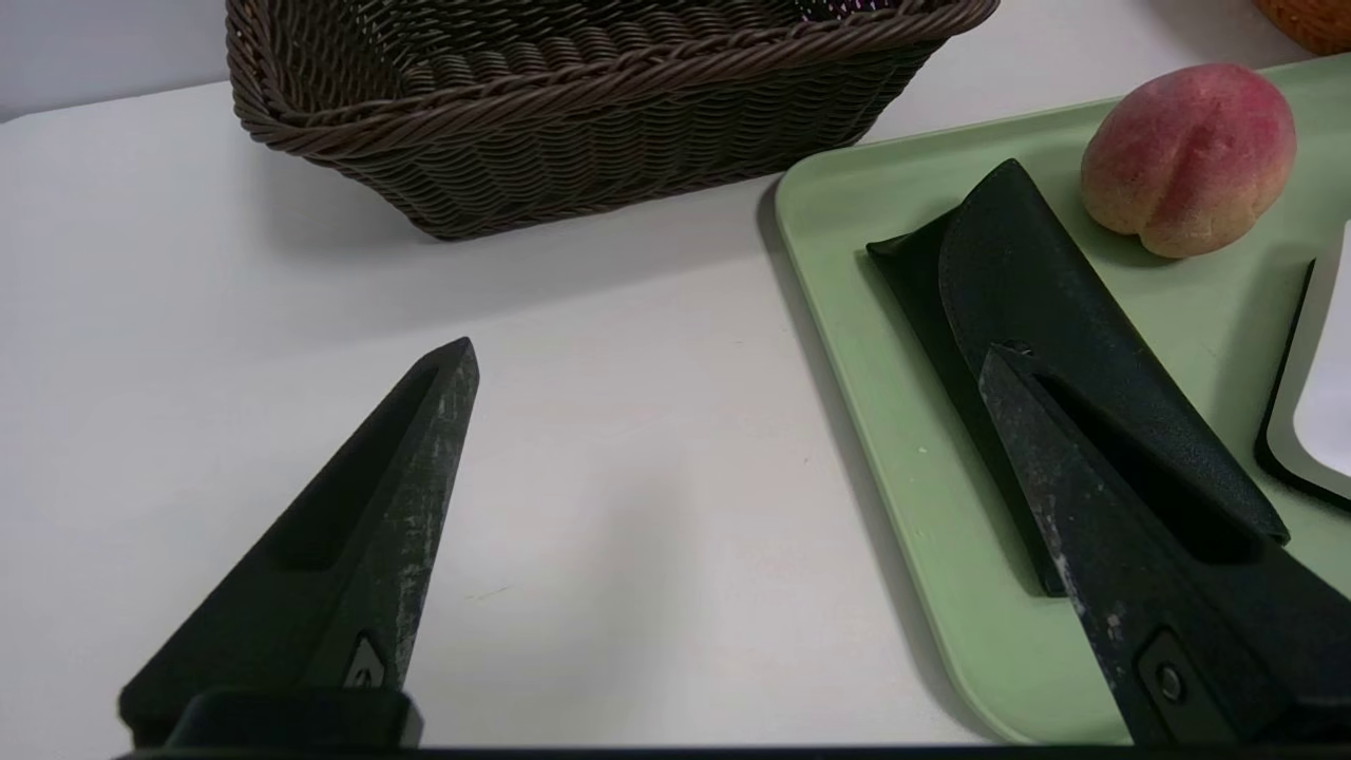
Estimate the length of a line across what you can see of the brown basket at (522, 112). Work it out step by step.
Real span ≈ 26.2 cm
Edges: (241, 119), (874, 119)
Apparent span = 874 - 241 = 633 px
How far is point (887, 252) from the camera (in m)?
0.301
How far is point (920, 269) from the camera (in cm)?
28.5
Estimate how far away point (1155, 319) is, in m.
0.292
